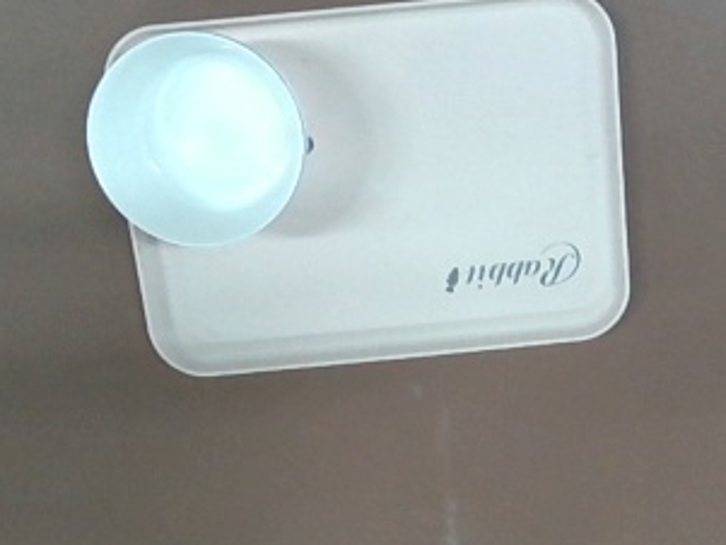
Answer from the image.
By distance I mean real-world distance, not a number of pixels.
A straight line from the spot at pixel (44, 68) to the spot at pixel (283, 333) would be 0.217 meters long.
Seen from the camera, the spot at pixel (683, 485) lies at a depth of 0.622 meters.
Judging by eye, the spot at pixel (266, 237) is 0.601 meters from the camera.
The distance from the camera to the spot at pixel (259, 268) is 0.606 meters.
